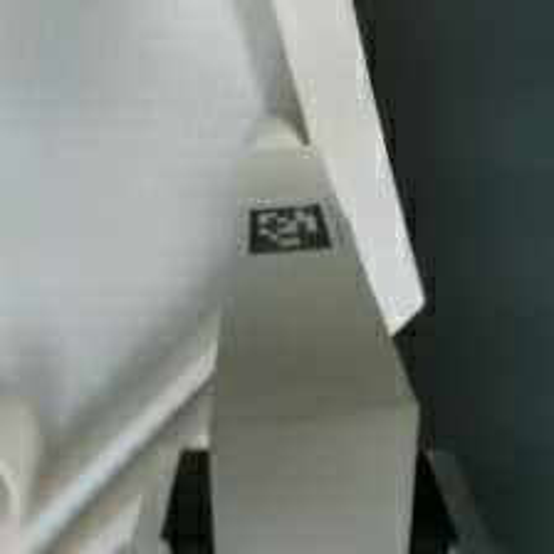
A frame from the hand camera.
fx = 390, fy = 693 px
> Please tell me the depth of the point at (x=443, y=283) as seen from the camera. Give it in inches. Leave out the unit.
8.2
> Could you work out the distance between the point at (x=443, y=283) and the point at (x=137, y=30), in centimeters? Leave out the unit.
16.7
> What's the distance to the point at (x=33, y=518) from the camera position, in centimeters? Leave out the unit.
19.3
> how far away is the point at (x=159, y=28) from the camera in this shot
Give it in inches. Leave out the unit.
6.8
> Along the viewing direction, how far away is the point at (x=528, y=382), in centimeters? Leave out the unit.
22.4
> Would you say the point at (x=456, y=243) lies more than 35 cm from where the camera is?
nope
